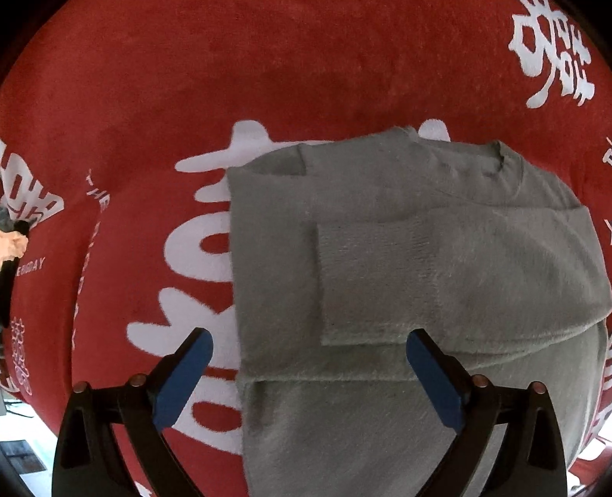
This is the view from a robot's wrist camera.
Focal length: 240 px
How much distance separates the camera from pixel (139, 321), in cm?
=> The distance from the camera to pixel (139, 321) is 15.9 centimeters.
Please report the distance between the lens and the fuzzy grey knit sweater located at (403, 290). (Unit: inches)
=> The fuzzy grey knit sweater located at (403, 290) lies at roughly 5.5 inches from the camera.
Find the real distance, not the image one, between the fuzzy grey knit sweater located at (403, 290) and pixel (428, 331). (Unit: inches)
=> The fuzzy grey knit sweater located at (403, 290) and pixel (428, 331) sit about 1.3 inches from each other.
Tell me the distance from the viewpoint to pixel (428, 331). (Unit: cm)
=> The estimated depth of pixel (428, 331) from the camera is 12.8 centimeters.
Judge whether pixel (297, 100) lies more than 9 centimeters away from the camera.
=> Yes.
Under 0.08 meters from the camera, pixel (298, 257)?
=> No.
